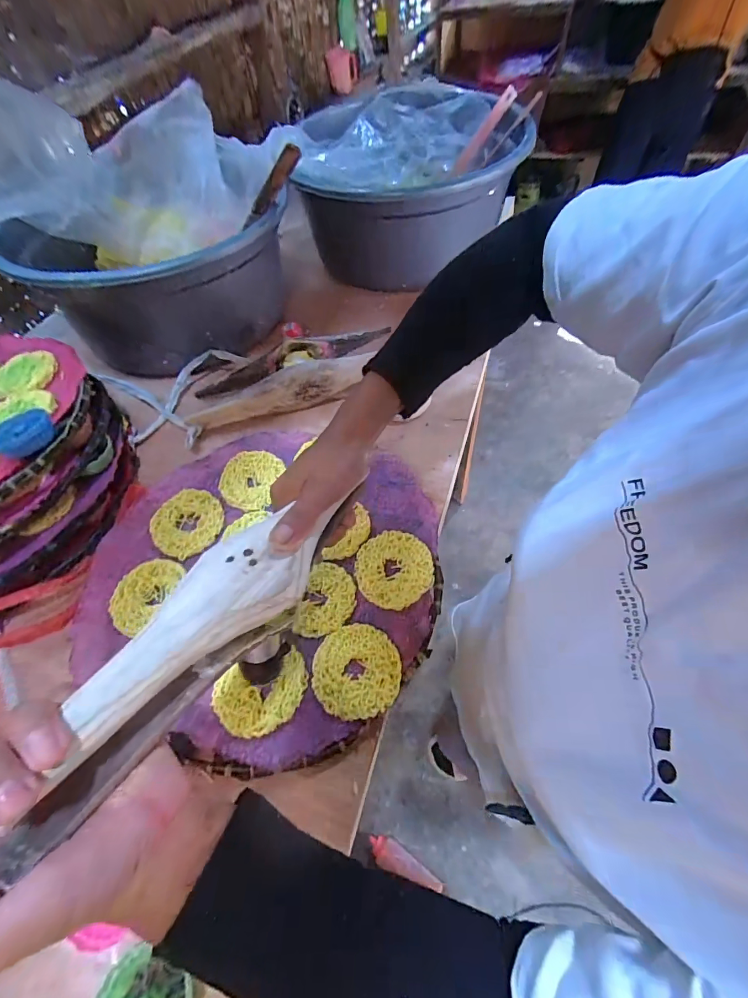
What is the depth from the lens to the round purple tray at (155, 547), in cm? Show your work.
Opposite edges: (76, 612), (439, 612)
Actual size across the view ~ 38.2 cm
Size in pixels = 439 - 76 = 363 px
Focal length ~ 400 px
Depth = focal length * actual size / size in pixels = 400 * 38.2 / 363 = 42.1 cm
